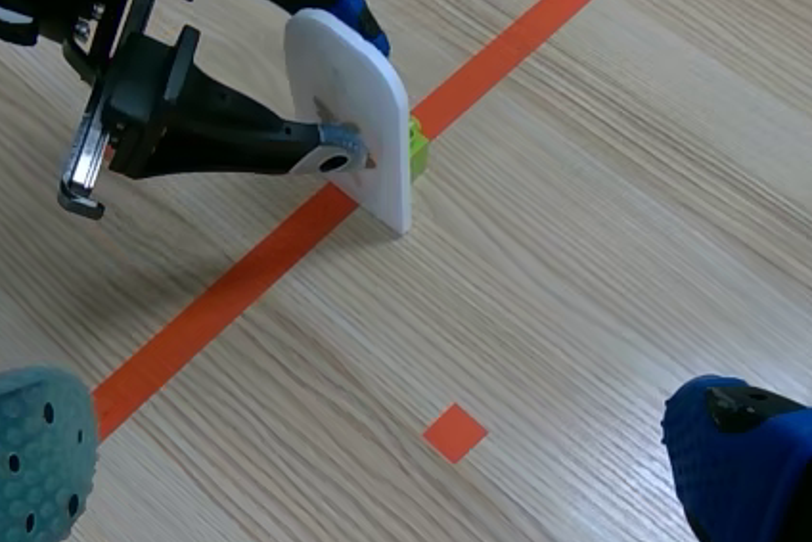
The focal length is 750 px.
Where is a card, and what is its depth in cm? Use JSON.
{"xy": [357, 104], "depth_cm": 29.0}
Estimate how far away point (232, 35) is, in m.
0.384
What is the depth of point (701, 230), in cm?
35.4
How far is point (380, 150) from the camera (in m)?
0.302
